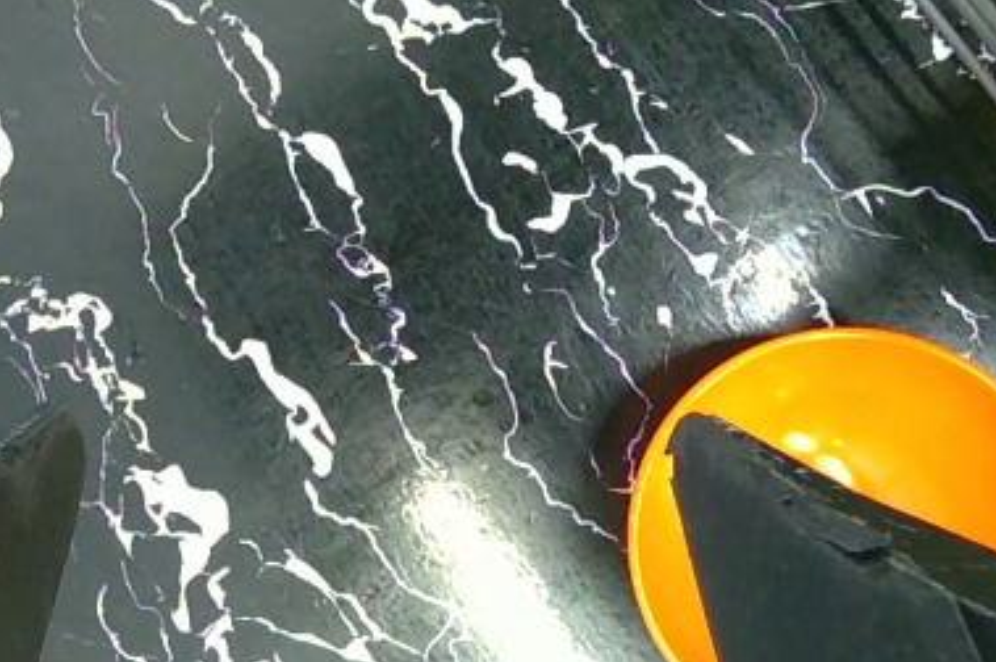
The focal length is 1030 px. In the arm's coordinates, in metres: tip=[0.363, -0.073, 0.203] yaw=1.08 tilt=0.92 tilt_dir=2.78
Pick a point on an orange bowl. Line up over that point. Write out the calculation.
Orange bowl: pixel (889, 411)
Going straight down, the gripper lands at: (481, 388)
Gap right in the picture ≈ 0.119 m
Gap up in the picture ≈ -0.004 m
Picture right, in the arm's axes = (cos(yaw), sin(yaw)) = (cos(1.08), sin(1.08)) = (0.471, 0.882)
Picture up, in the arm's axes = (-sin(yaw), cos(yaw)) = (-0.882, 0.471)
Move = gap right × picture right + gap up × picture up = 0.119 × (0.471, 0.882) + (-0.004) × (-0.882, 0.471) = (0.060, 0.103) m
Goal = tip + move = (0.363, -0.073) + (0.060, 0.103) = (0.423, 0.030) m
Length of the move = √(0.060² + 0.103²) = 0.119 m
Lined up already (within 0.02 m)? 0.119 ≥ 0.02, so no
